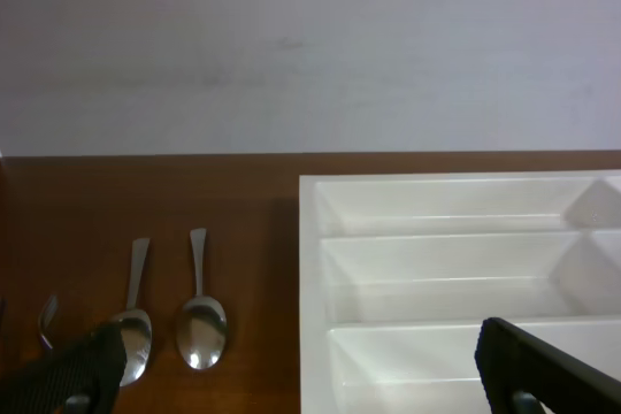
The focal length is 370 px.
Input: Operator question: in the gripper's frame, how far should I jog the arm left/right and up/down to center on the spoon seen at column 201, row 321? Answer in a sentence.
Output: Move 8.2 cm left and 14.2 cm down.
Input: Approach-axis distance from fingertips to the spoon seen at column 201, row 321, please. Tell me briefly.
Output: 15.9 cm in the pointing direction.
